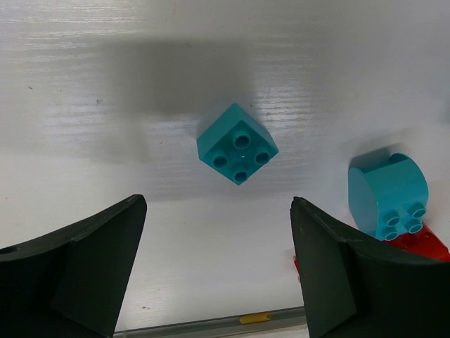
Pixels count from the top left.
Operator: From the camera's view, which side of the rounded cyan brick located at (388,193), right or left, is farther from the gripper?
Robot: Right.
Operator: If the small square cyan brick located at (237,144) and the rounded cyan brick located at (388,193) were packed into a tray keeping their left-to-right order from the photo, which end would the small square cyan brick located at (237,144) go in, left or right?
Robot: Left.
